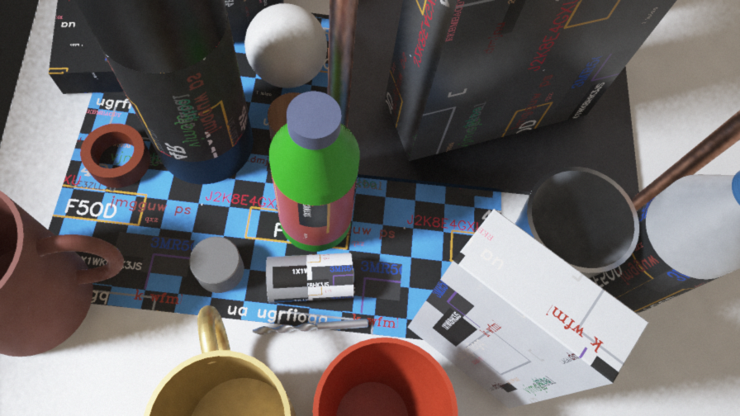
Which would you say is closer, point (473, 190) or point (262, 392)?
point (262, 392)

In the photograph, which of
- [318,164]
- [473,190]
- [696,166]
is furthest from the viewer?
[473,190]

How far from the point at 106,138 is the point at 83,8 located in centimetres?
18.2

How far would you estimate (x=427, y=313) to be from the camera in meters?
0.385

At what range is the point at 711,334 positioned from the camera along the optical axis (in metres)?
0.462

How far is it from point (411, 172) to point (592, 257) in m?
0.153

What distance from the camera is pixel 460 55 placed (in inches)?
14.44

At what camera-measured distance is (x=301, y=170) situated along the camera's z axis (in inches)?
13.76

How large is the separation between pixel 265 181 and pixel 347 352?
0.188 metres

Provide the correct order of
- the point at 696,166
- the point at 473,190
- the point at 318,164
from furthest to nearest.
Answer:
the point at 473,190 > the point at 696,166 > the point at 318,164

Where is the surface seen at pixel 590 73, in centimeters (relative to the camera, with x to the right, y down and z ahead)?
(16.4, -10.1, 44.6)

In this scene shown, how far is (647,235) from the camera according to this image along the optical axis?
37.0 centimetres

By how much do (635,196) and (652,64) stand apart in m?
0.150

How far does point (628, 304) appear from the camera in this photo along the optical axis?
43.0 centimetres

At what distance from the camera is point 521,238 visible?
0.299m

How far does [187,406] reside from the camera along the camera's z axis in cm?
38.8

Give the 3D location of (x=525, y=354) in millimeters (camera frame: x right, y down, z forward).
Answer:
(84, 79, 323)

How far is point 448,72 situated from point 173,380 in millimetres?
245

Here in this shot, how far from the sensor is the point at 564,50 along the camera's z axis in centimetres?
40.3

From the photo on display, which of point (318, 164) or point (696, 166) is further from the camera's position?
point (696, 166)

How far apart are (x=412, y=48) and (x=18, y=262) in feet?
0.895

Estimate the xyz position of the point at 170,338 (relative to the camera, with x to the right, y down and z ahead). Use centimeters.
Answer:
(-14.3, 9.4, 42.9)
